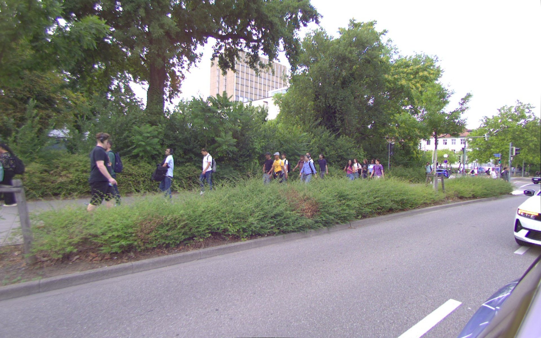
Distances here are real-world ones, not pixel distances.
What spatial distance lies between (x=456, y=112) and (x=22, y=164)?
14.6 meters

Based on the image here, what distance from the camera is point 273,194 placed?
19.8 feet

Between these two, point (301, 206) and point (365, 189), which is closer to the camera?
point (301, 206)

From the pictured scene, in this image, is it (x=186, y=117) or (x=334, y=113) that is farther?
(x=334, y=113)

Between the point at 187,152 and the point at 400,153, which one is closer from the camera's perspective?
the point at 187,152

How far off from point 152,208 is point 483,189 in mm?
15510

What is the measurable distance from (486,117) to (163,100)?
5344cm

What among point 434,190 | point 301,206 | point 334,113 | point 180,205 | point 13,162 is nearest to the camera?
point 180,205

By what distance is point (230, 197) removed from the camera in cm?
597

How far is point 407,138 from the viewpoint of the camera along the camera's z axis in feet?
79.5

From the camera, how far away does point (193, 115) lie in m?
11.3

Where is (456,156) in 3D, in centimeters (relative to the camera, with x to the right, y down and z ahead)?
(4347, -204, 6422)

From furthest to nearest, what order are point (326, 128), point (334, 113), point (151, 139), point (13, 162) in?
1. point (334, 113)
2. point (326, 128)
3. point (151, 139)
4. point (13, 162)

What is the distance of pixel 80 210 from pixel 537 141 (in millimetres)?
56751

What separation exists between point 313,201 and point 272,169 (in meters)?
4.69

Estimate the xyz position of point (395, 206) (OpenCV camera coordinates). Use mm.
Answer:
(3888, 1195, 8481)

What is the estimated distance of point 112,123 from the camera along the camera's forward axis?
10.5 metres

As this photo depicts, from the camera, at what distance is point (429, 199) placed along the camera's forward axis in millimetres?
10264

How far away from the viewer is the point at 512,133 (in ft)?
142

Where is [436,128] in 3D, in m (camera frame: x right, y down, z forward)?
(7.45, -1.59, 12.30)

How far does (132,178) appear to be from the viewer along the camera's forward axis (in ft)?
32.2

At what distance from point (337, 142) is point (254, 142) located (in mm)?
7153

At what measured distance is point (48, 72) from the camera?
3991mm
